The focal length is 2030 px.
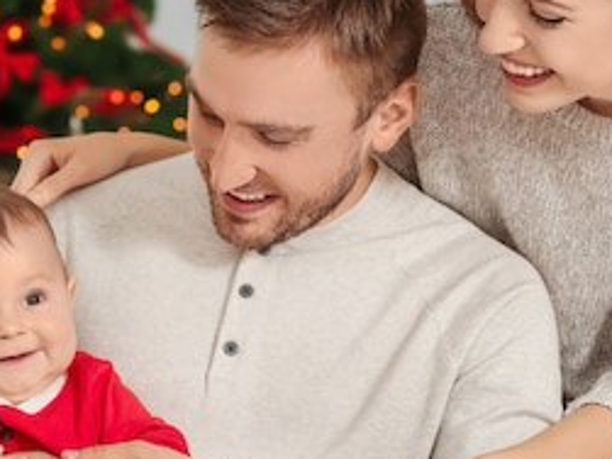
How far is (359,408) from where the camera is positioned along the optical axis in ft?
6.50

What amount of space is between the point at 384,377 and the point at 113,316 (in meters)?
0.29

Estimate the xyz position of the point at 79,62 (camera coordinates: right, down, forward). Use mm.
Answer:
(-417, -307, 3750)

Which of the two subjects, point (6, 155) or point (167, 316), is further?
point (6, 155)

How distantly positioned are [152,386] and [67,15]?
1.86 m

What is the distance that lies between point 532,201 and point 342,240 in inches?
8.6

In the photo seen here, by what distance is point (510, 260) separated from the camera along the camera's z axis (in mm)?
2067

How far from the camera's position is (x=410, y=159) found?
2.20 meters

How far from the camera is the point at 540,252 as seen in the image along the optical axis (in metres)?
2.14

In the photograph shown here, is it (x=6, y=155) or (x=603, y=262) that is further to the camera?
(x=6, y=155)

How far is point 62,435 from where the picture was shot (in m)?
1.87

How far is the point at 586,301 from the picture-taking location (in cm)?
216

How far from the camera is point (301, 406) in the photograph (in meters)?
1.98

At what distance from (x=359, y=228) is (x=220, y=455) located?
276mm

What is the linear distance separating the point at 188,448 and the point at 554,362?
37 centimetres

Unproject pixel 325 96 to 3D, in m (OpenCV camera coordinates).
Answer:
(0.02, -0.13, 1.95)

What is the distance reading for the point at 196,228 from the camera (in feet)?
6.91

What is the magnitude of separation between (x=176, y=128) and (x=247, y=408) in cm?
168

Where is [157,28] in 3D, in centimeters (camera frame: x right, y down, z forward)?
(-34, -46, 469)

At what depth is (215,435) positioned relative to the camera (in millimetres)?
1981
